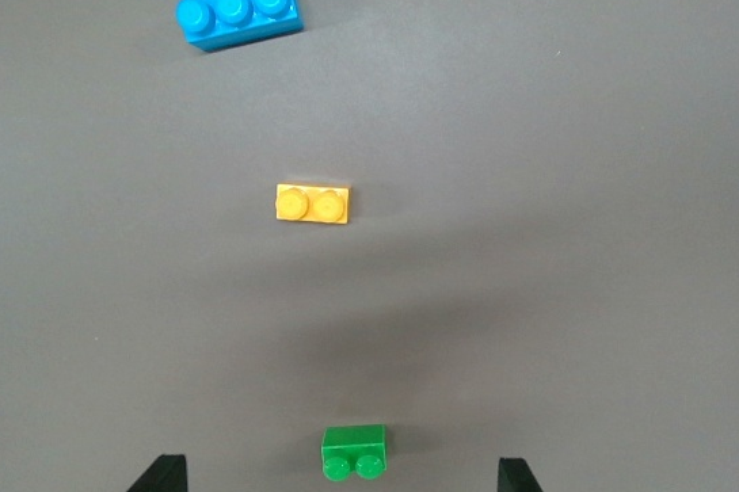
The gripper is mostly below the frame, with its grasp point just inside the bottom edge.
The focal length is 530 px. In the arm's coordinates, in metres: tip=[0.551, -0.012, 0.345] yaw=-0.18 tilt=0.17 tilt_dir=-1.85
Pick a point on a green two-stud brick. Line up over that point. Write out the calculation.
Green two-stud brick: at (351, 447)
Going straight down, the gripper lands at: (373, 240)
Error right in the image ≈ -0.025 m
Error up in the image ≈ -0.199 m
Image right, in the arm's axes = (cos(yaw), sin(yaw)) = (cos(-0.18), sin(-0.18)) = (0.984, -0.179)
Image up, in the arm's axes = (-sin(yaw), cos(yaw)) = (0.179, 0.984)
Move = error right × image right + error up × image up = -0.025 × (0.984, -0.179) + (-0.199) × (0.179, 0.984) = (-0.060, -0.191) m
New position = tip + move = (0.551, -0.012) + (-0.060, -0.191) = (0.491, -0.203) m
Length of the move = √((-0.060)² + (-0.191)²) = 0.200 m
Already lined up (within 0.02 m)? 0.200 ≥ 0.02, so no
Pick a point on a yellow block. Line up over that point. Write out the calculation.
Yellow block: at (297, 202)
Going straight down, the gripper lands at: (373, 240)
Error right in the image ≈ -0.064 m
Error up in the image ≈ 0.043 m
Image right, in the arm's axes = (cos(yaw), sin(yaw)) = (cos(-0.18), sin(-0.18)) = (0.984, -0.179)
Image up, in the arm's axes = (-sin(yaw), cos(yaw)) = (0.179, 0.984)
Move = error right × image right + error up × image up = -0.064 × (0.984, -0.179) + 0.043 × (0.179, 0.984) = (-0.055, 0.054) m
New position = tip + move = (0.551, -0.012) + (-0.055, 0.054) = (0.496, 0.042) m
Length of the move = √((-0.055)² + 0.054²) = 0.077 m
Already lined up (within 0.02 m)? 0.077 ≥ 0.02, so no
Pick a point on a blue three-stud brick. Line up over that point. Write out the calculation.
Blue three-stud brick: at (240, 14)
Going straight down, the gripper lands at: (373, 240)
Error right in the image ≈ -0.098 m
Error up in the image ≈ 0.194 m
Image right, in the arm's axes = (cos(yaw), sin(yaw)) = (cos(-0.18), sin(-0.18)) = (0.984, -0.179)
Image up, in the arm's axes = (-sin(yaw), cos(yaw)) = (0.179, 0.984)
Move = error right × image right + error up × image up = -0.098 × (0.984, -0.179) + 0.194 × (0.179, 0.984) = (-0.062, 0.208) m
New position = tip + move = (0.551, -0.012) + (-0.062, 0.208) = (0.489, 0.196) m
Length of the move = √((-0.062)² + 0.208²) = 0.217 m
Already lined up (within 0.02 m)? 0.217 ≥ 0.02, so no
